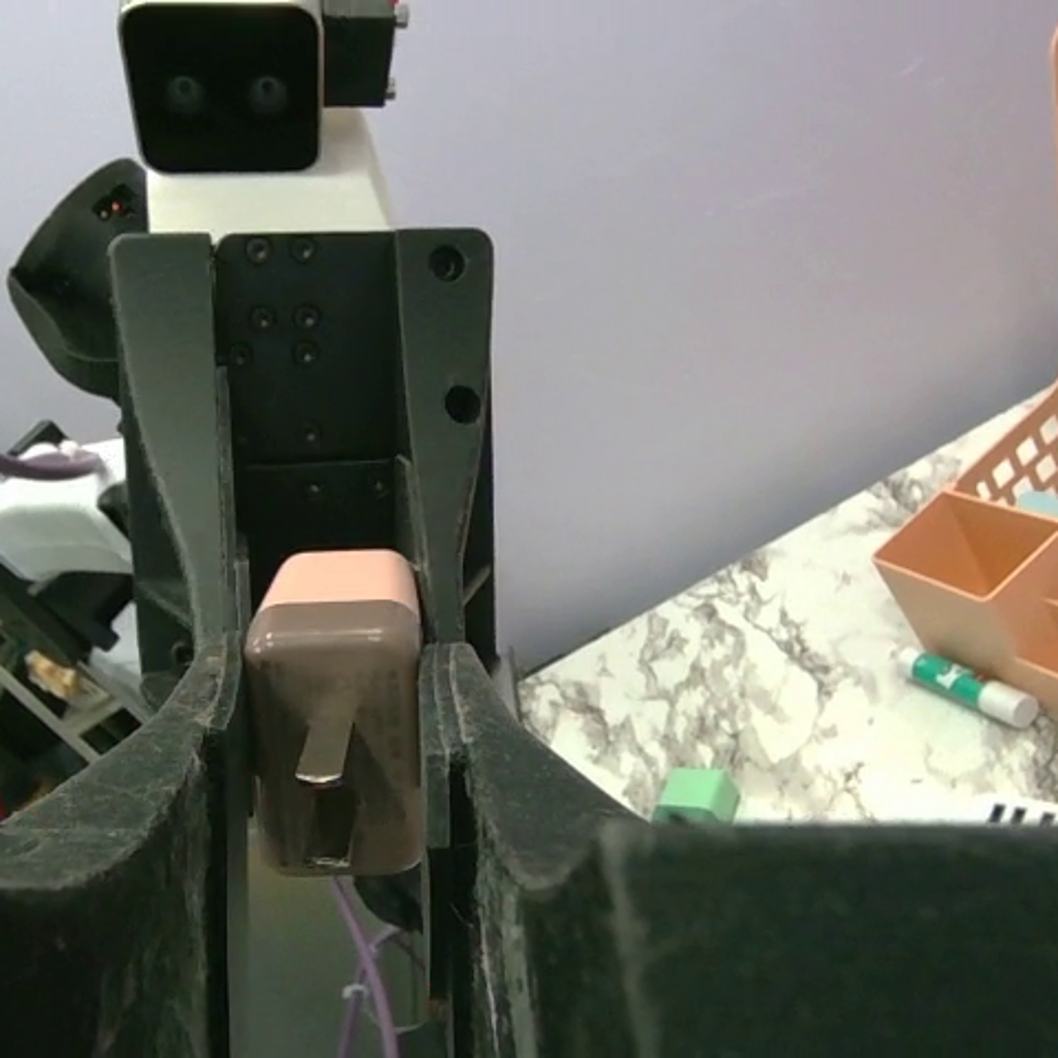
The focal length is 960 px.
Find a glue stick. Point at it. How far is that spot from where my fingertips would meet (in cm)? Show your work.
Where the fingertips would meet: at (348, 653), depth ≈ 14.9 cm
Glue stick: at (986, 695), depth ≈ 53.3 cm
Ahead = object depth - fingertip depth = 53.3 - 14.9 = 38.4 cm
Right of the fingertips ≈ 34.1 cm
Down from the fingertips ≈ 7.2 cm
Straight-line distance = sqrt(ahead^2 + right^2 + down^2) = sqrt(38.4^2 + 34.1^2 + 7.2^2) = 51.9 cm
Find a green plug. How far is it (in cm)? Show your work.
Position in the image: (699, 794)
Edges: (660, 796), (739, 796)
Size in the image = 739 - 660 = 79 px
Real size ≈ 4.9 cm
Depth = focal length * real size / size in the image = 960 * 4.9 / 79 = 59.5 cm
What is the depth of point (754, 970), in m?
0.031
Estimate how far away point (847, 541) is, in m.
0.725
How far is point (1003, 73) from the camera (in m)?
0.652
